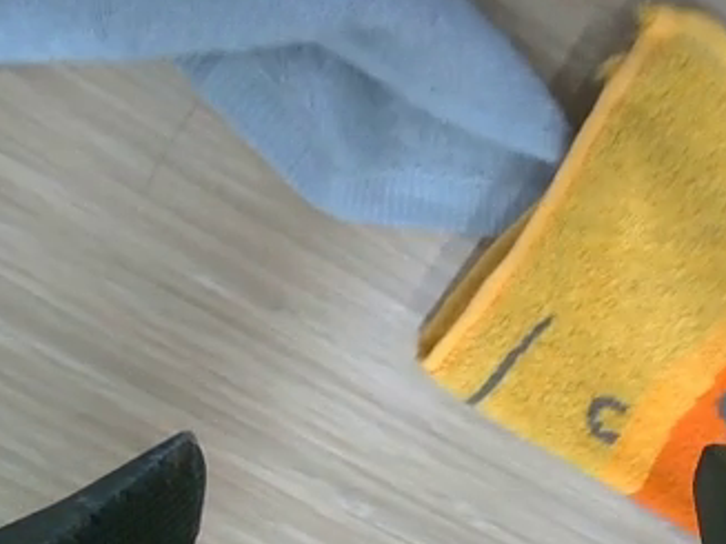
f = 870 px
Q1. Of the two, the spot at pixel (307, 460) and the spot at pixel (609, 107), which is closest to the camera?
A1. spot at pixel (609, 107)

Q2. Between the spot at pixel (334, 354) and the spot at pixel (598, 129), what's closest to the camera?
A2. spot at pixel (598, 129)

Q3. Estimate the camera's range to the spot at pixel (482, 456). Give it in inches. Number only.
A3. 11

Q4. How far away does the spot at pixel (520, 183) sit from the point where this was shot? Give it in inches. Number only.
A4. 10

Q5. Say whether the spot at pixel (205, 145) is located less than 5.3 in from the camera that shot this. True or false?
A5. false

